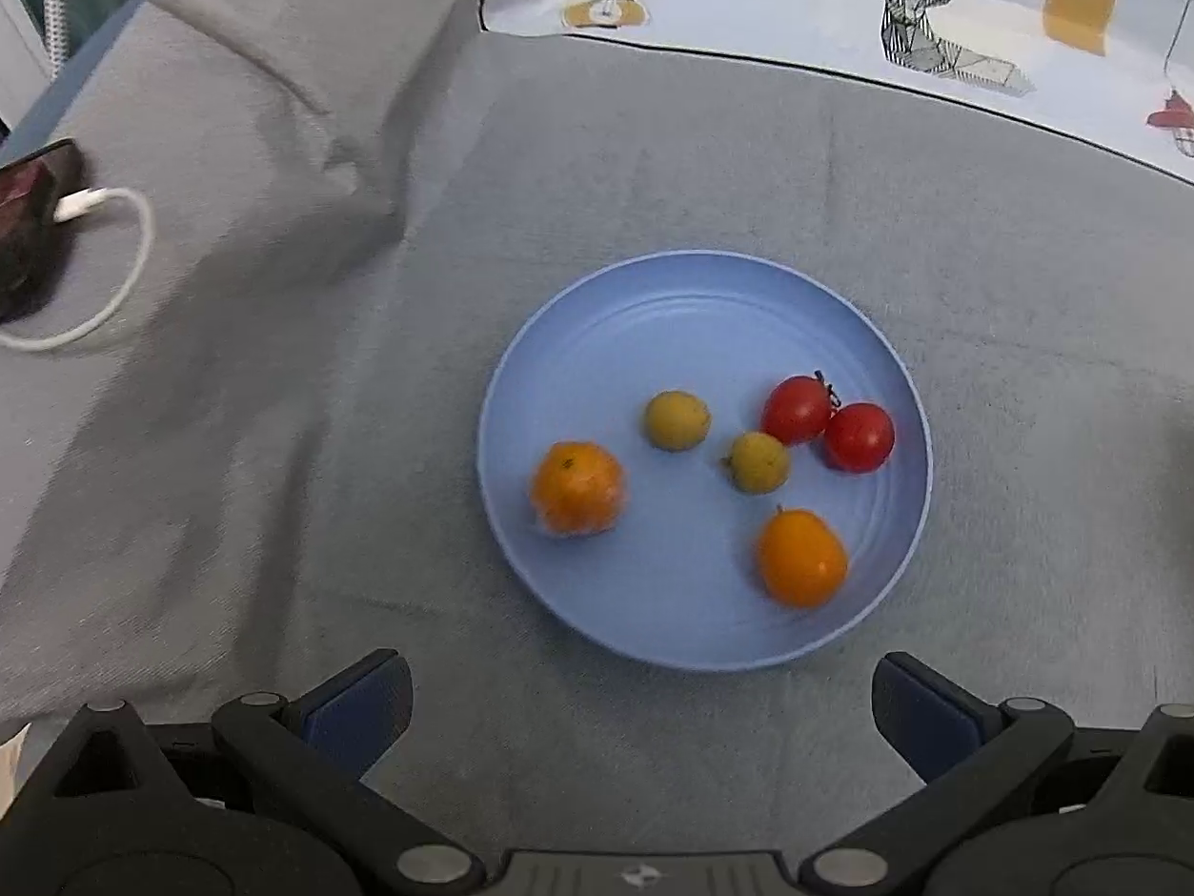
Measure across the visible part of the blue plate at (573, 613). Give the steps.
Real size ≈ 19.4 cm
Opposite edges: (482, 405), (925, 516)
Apparent size = √((925 - 482)² + (516 - 405)²) = 457 px
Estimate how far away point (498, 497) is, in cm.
28.8
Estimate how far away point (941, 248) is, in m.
0.362
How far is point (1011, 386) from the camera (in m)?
0.330
